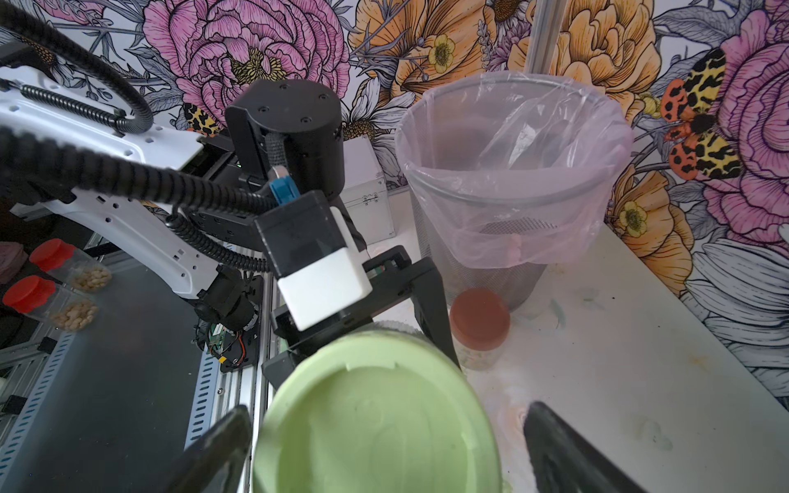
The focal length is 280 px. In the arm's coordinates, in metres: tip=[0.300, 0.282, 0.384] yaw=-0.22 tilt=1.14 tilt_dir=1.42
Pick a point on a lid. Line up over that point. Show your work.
Lid: at (376, 427)
Going straight down, the gripper lands at: (391, 418)
Gap right in the picture ≈ -0.006 m
Gap up in the picture ≈ -0.001 m
Picture right, in the arm's axes = (cos(yaw), sin(yaw)) = (cos(-0.22), sin(-0.22)) = (0.976, -0.218)
Picture up, in the arm's axes = (-sin(yaw), cos(yaw)) = (0.218, 0.976)
Move = gap right × picture right + gap up × picture up = -0.006 × (0.976, -0.218) + (-0.001) × (0.218, 0.976) = (-0.006, 0.000) m
Goal = tip + move = (0.300, 0.282) + (-0.006, 0.000) = (0.294, 0.282) m
Length of the move = √((-0.006)² + 0.000²) = 0.006 m
Lined up to begin with (within 0.02 m)? 0.006 < 0.02, so yes
